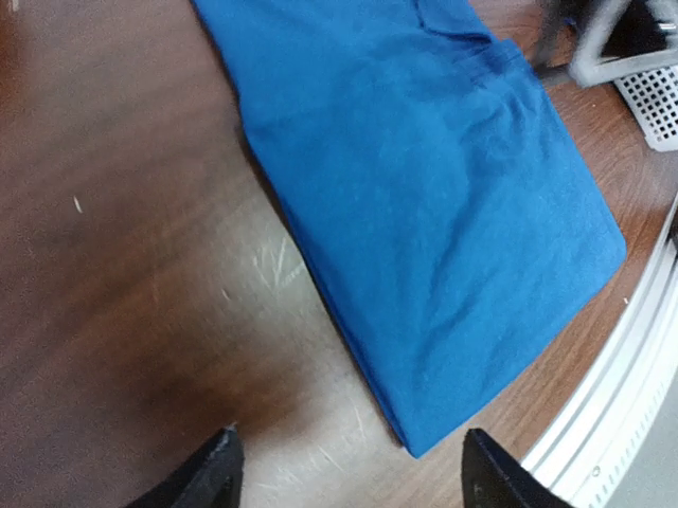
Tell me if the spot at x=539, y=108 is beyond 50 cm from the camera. no
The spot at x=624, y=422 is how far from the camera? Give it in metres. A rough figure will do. 0.23 m
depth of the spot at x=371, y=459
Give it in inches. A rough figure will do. 7 in
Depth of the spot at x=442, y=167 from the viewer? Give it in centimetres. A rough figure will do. 21 cm
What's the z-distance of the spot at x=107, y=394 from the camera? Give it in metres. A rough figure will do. 0.14 m
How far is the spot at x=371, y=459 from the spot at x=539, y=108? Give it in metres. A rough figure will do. 0.29 m
